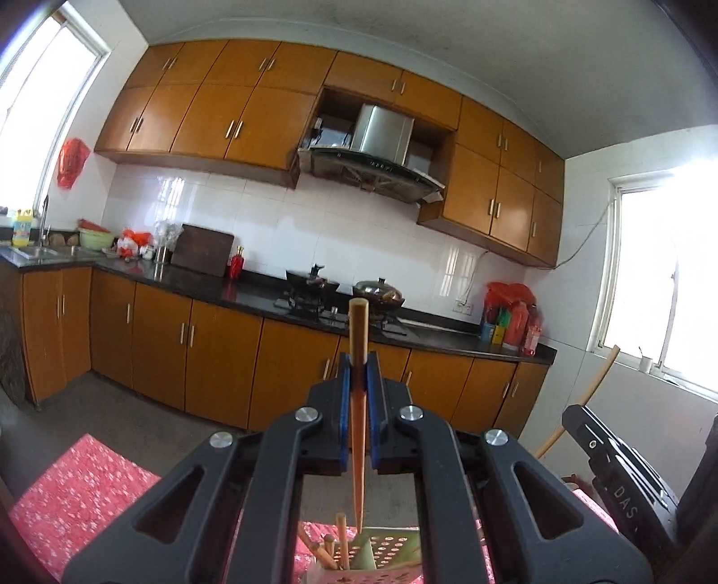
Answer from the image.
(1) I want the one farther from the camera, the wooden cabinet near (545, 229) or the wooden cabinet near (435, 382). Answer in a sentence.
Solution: Between the wooden cabinet near (545, 229) and the wooden cabinet near (435, 382), the object deeper in the scene is the wooden cabinet near (545, 229).
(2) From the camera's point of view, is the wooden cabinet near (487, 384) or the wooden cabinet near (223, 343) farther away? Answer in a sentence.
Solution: Comparing the wooden cabinet near (487, 384) and the wooden cabinet near (223, 343), the more distant object is the wooden cabinet near (487, 384).
